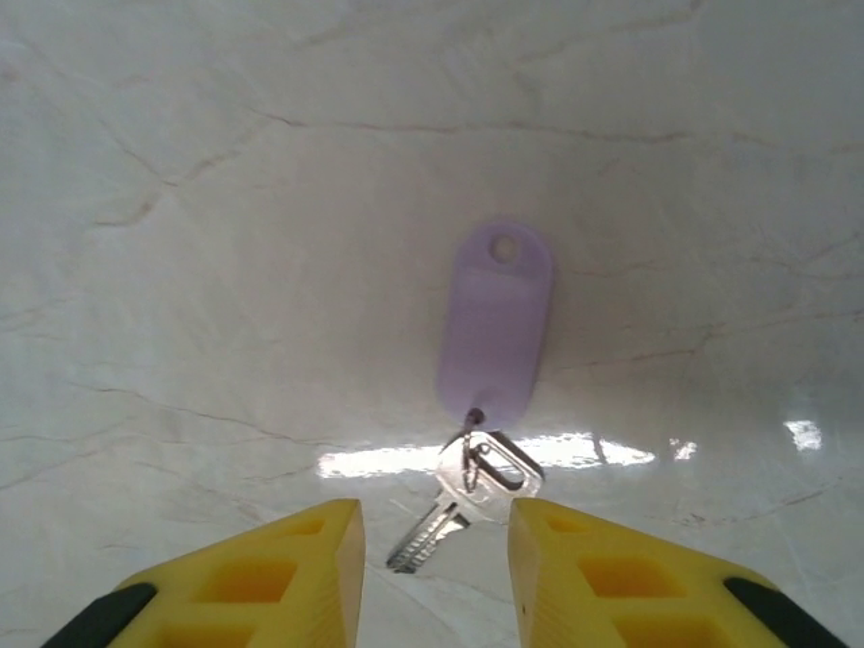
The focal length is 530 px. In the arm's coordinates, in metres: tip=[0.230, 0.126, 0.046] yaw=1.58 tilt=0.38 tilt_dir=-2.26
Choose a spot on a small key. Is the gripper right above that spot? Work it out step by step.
Small key: at (478, 498)
Where the gripper would land: (478, 439)
Error right in the picture ≈ 0.001 m
Error up in the picture ≈ -0.017 m
Picture right, in the arm's axes = (cos(yaw), sin(yaw)) = (cos(1.58), sin(1.58)) = (-0.009, 1.000)
Picture up, in the arm's axes = (-sin(yaw), cos(yaw)) = (-1.000, -0.009)
Move = error right * picture right + error up * picture up = 0.001 * (-0.009, 1.000) + (-0.017) * (-1.000, -0.009) = (0.017, 0.001) m
Target = tip + move = (0.230, 0.126) + (0.017, 0.001) = (0.247, 0.127) m
Length of the move = sqrt(0.017^2 + 0.001^2) = 0.017 m
Lined up (within 0.02 m)? 0.017 < 0.02, so yes
